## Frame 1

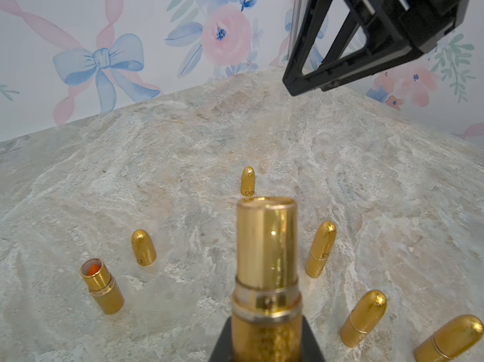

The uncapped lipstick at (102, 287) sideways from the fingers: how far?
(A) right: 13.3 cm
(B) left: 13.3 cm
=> (B) left: 13.3 cm
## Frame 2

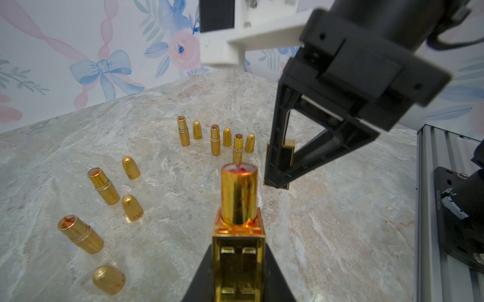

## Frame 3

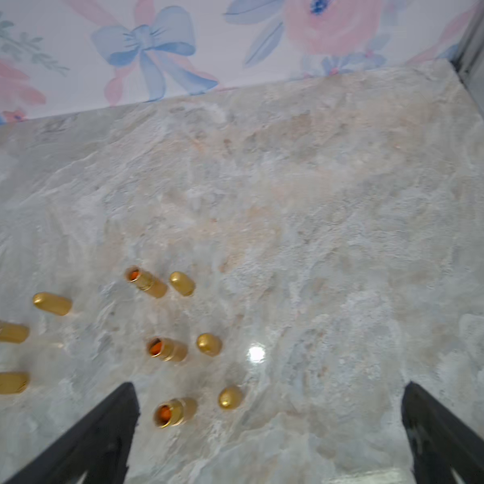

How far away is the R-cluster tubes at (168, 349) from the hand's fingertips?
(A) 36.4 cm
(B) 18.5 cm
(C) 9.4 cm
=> (B) 18.5 cm
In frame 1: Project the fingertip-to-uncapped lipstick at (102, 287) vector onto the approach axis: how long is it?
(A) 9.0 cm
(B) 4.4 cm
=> (A) 9.0 cm
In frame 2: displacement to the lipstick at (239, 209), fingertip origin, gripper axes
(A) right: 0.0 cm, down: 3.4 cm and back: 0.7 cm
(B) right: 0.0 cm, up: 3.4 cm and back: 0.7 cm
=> (B) right: 0.0 cm, up: 3.4 cm and back: 0.7 cm
